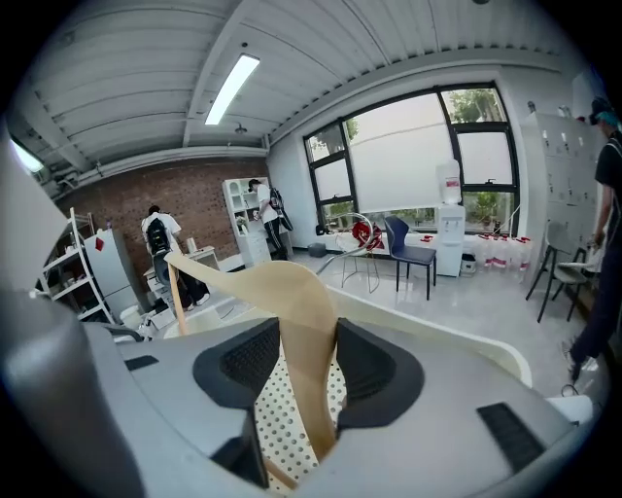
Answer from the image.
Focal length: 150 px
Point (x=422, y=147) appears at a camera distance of 1602 millimetres.
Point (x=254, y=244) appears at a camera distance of 2785 millimetres.
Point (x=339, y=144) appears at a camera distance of 2437 millimetres.
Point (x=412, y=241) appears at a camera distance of 1592 millimetres.
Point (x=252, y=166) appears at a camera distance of 3221 millimetres.
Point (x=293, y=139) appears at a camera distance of 2754 millimetres.
